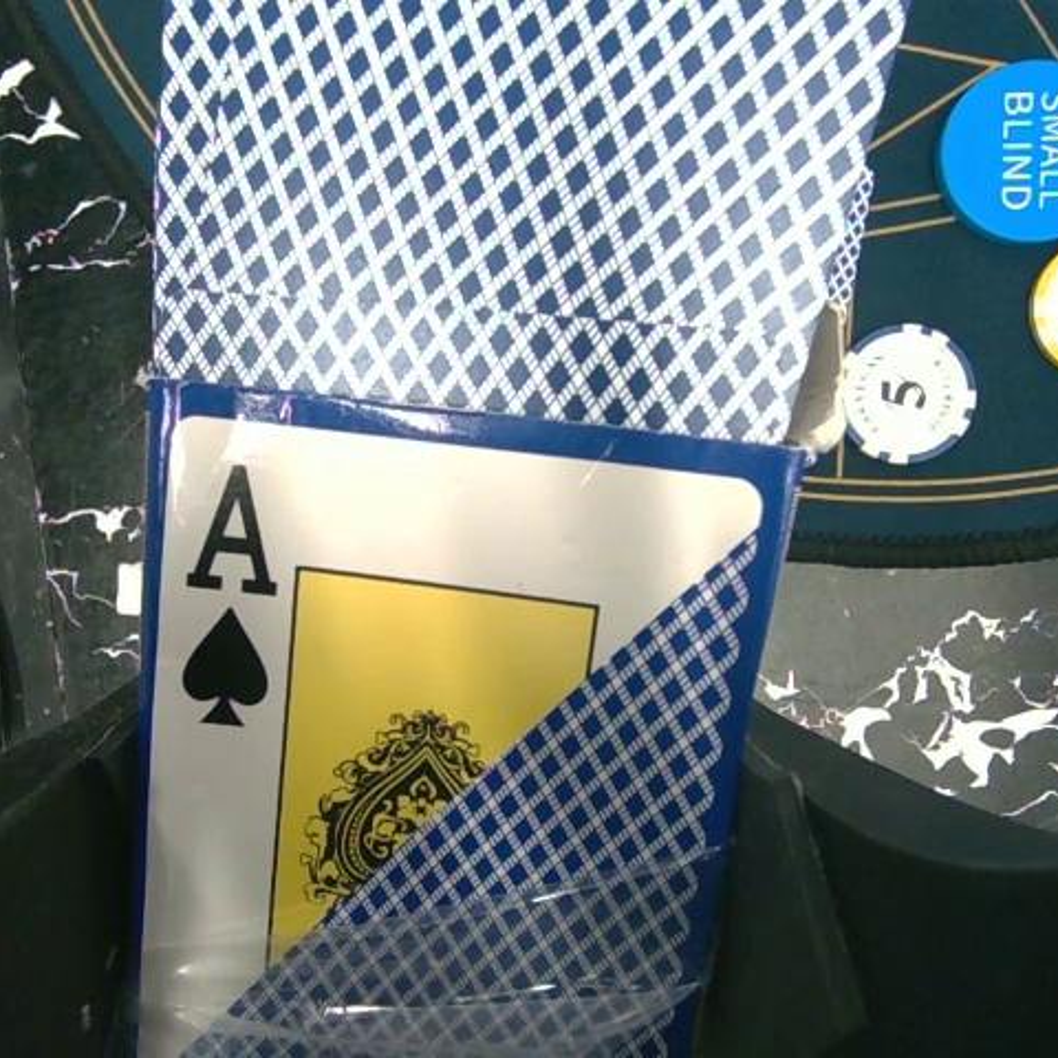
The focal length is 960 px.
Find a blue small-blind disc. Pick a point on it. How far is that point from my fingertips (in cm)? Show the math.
Where the fingertips would meet: at (428, 661), depth ≈ 14.9 cm
Blue small-blind disc: at (1032, 144), depth ≈ 26.4 cm
Ahead = object depth − fingertip depth = 26.4 − 14.9 = 11.5 cm
Right of the fingertips ≈ 16.7 cm
Down from the fingertips ≈ -12.9 cm
Distance = √(ahead² + right² + down²) = √(11.5² + 16.7² + (-12.9)²) = 24.0 cm
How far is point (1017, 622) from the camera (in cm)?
27.7
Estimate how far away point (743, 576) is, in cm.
9.2
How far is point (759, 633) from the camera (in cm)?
9.3
